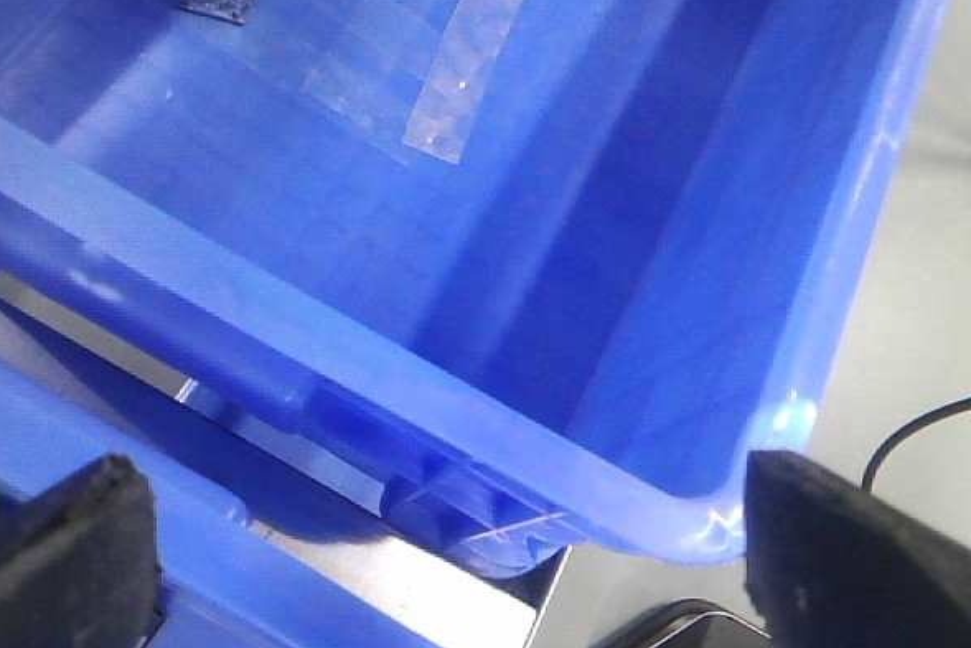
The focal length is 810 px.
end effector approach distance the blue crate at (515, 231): 28.7 centimetres
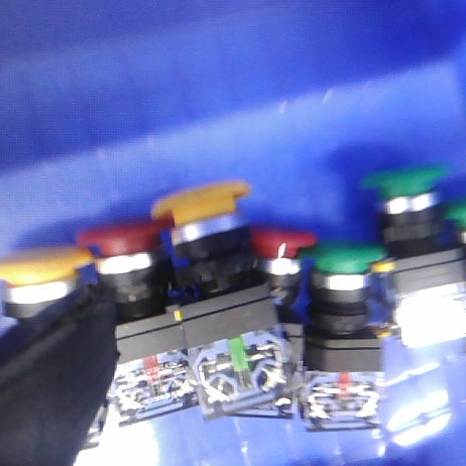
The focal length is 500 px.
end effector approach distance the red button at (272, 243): 8.3 centimetres
